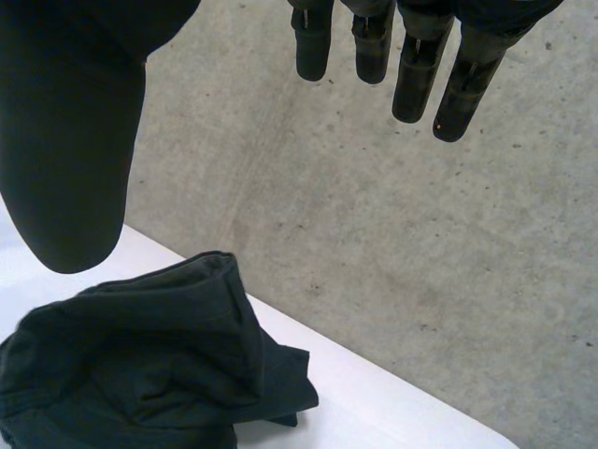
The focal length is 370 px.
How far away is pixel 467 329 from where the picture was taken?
63.6 cm

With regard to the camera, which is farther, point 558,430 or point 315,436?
point 558,430

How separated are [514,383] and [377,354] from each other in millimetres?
233

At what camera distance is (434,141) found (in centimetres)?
61.3

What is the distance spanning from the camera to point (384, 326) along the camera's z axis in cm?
67.3

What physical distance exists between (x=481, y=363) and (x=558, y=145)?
0.38 m

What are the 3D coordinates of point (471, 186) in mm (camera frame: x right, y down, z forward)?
(291, -58, 607)

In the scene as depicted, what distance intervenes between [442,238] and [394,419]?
0.976 ft

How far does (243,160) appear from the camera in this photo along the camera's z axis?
0.71 metres

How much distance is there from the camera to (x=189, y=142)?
73.0 centimetres

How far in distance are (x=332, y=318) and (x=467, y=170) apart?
0.35m

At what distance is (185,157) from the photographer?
736 mm

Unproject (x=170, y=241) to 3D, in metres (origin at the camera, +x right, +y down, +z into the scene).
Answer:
(-0.261, 0.042, 0.766)

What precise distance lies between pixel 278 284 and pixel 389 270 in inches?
8.29

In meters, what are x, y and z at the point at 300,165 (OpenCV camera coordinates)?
(0.009, -0.103, 0.678)

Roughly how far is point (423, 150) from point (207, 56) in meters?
0.44

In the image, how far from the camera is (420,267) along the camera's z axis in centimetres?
64.4

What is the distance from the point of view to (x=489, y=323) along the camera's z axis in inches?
24.64

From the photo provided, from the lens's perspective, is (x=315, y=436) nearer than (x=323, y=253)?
Yes

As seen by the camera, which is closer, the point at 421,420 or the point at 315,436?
the point at 315,436

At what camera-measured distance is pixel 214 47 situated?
69.4 centimetres
